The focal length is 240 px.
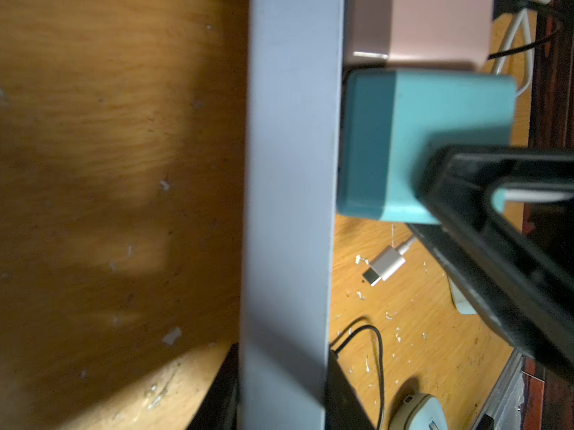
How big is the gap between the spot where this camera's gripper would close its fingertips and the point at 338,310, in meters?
0.074

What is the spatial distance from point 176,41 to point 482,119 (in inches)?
3.99

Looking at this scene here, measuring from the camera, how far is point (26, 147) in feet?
0.216

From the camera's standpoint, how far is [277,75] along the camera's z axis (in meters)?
0.064

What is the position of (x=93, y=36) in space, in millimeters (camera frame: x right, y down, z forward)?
(-61, -52, 73)

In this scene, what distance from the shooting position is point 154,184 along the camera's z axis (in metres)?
0.086

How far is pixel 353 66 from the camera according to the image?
0.069 meters

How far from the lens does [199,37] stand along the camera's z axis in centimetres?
9.2

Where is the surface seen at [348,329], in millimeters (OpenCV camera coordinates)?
(41, 73, 166)

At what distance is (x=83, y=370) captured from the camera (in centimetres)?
7.8

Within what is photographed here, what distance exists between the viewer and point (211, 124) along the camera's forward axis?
0.319 ft

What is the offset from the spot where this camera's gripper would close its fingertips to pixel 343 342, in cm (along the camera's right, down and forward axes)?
(4.1, 2.7, 6.4)

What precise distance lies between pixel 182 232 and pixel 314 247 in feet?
0.186

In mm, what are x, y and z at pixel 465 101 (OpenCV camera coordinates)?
(48, -28, 68)

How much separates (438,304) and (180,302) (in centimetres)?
25.4

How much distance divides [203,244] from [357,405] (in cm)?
7.3

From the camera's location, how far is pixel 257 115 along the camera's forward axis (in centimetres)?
6.4

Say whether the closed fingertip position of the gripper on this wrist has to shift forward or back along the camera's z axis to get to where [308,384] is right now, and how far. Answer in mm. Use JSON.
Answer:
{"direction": "back", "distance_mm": 26}

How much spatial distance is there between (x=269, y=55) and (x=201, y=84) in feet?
0.141

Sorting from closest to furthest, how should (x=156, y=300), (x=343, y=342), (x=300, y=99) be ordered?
(x=300, y=99)
(x=156, y=300)
(x=343, y=342)

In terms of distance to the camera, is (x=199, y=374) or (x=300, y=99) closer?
(x=300, y=99)

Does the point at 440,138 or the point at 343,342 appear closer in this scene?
the point at 440,138

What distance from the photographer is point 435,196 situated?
6.5cm

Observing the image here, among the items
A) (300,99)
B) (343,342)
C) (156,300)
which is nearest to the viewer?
(300,99)

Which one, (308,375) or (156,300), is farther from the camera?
(156,300)

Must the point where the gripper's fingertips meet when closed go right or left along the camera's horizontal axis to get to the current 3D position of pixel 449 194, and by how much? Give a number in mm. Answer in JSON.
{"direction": "right", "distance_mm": 47}
